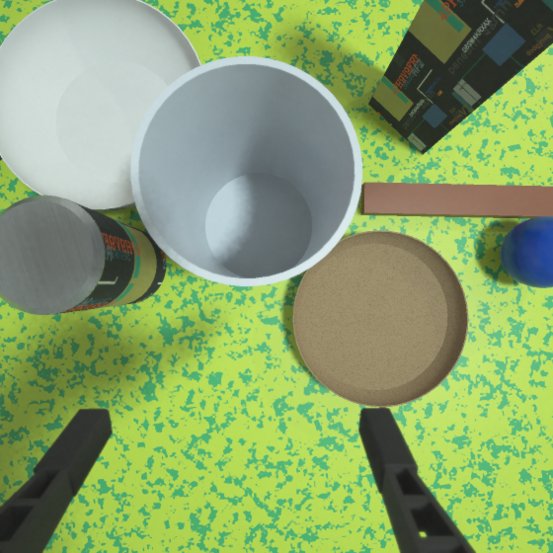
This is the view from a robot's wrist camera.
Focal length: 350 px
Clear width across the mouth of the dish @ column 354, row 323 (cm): 14
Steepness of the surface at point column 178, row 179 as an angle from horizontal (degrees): 89
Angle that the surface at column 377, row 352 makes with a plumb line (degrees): 90
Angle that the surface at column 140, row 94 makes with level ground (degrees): 0
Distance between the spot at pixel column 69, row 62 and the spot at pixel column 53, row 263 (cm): 22
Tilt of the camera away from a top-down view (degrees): 2
